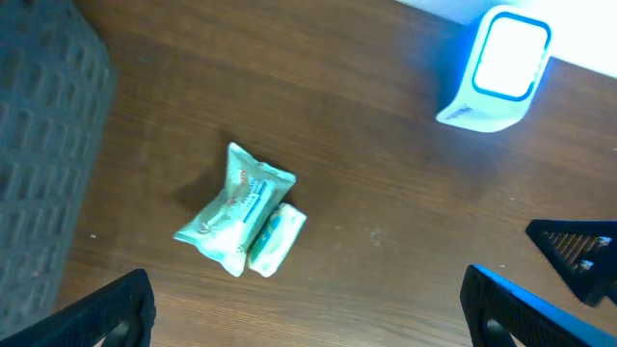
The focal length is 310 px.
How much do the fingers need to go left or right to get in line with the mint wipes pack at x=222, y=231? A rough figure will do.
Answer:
left: 89 mm
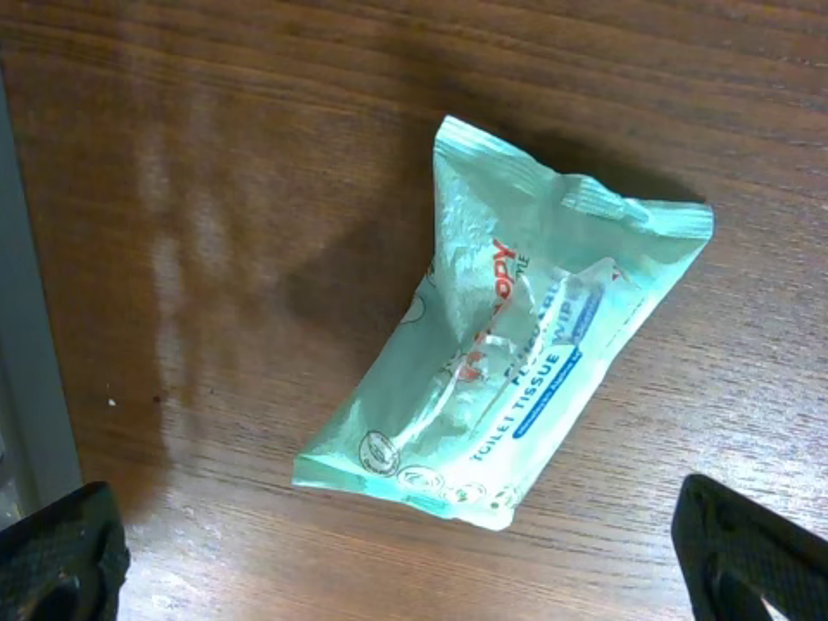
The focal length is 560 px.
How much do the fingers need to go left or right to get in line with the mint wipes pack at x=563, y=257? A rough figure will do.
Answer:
right: 42 mm
